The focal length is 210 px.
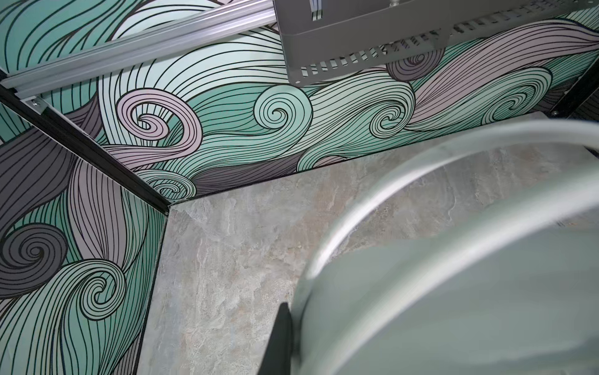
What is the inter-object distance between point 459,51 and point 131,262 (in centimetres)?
91.4

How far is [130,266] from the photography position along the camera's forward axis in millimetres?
550

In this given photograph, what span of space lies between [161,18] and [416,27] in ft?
1.245

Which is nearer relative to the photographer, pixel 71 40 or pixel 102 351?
pixel 71 40

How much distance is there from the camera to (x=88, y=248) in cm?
46.2

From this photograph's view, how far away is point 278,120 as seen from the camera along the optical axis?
0.526m

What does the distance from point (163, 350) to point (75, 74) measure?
20.98 inches

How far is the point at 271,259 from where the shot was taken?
521 millimetres

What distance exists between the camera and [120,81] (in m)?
0.406

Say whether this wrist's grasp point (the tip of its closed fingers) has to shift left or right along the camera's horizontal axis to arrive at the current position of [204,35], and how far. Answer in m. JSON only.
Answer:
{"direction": "left", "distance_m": 0.146}

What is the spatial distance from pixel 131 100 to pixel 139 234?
1.142 ft

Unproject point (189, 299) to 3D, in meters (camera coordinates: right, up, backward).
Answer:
(-0.256, -0.243, -0.510)

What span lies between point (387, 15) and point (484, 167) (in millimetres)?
496

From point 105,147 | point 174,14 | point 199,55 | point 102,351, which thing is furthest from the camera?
point 105,147

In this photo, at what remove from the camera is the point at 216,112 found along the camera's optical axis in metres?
0.486

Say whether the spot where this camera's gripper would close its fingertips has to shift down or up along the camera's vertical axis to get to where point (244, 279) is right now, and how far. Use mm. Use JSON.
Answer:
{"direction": "down", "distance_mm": 146}

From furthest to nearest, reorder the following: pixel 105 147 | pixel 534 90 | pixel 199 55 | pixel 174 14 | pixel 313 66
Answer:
pixel 534 90 → pixel 105 147 → pixel 199 55 → pixel 174 14 → pixel 313 66

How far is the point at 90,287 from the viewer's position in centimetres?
45.2

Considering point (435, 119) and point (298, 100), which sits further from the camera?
point (435, 119)

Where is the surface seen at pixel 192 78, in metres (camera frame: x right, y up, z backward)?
(-0.207, 0.214, -0.423)

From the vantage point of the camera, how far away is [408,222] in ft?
1.644

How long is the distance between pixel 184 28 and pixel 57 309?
0.524m

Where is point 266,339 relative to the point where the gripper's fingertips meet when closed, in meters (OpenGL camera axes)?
(-0.059, -0.233, -0.342)

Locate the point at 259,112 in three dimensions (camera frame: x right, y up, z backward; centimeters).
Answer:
(-8.5, 17.8, -50.3)

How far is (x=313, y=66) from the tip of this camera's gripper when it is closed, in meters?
0.274

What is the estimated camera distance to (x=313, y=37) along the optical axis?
0.248m

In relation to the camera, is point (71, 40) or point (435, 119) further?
point (435, 119)
